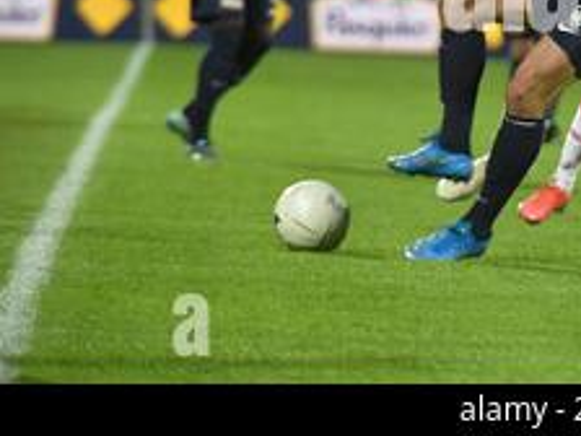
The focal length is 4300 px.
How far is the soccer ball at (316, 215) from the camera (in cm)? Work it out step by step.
Edges: (273, 215), (350, 215)
Real size ≈ 30.3 cm
Apparent size = 350 − 273 = 77 px
Depth = focal length × real size / apparent size = 4300 × 30.3 / 77 = 1692.1 cm
